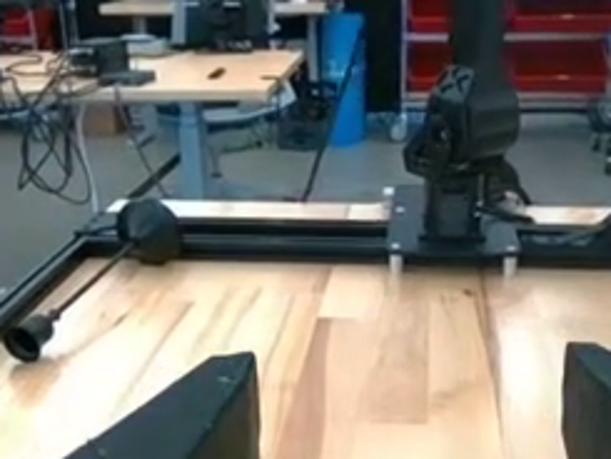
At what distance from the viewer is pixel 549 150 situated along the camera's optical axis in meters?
4.27

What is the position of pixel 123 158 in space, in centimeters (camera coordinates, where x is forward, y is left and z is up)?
(383.4, 84.6, 33.2)

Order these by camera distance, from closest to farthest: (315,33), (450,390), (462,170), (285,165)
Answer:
(450,390) → (462,170) → (285,165) → (315,33)

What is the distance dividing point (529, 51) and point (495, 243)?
406.9 cm

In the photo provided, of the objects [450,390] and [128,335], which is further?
[128,335]

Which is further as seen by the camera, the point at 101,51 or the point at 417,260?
the point at 101,51

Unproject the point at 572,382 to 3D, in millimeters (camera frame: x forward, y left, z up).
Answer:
(100, -34, -19)

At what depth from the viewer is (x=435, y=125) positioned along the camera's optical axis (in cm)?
73.2

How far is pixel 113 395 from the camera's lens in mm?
572

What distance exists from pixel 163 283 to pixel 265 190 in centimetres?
280.1

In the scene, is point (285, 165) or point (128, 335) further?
point (285, 165)

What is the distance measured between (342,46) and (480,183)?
12.304ft

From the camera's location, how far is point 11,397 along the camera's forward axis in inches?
22.56

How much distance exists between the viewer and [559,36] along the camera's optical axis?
175.23 inches

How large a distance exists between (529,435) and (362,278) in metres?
0.27

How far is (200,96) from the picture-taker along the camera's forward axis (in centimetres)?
210.4

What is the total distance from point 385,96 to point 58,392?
168.80 inches

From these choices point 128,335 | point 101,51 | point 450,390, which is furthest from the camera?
point 101,51

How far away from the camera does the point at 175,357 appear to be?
0.62 meters

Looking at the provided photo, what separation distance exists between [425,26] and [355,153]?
0.85 metres

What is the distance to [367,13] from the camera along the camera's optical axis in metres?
4.58

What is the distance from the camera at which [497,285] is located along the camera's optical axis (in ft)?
2.38

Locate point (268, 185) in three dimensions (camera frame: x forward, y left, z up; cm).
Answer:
(361.4, 16.1, 19.3)
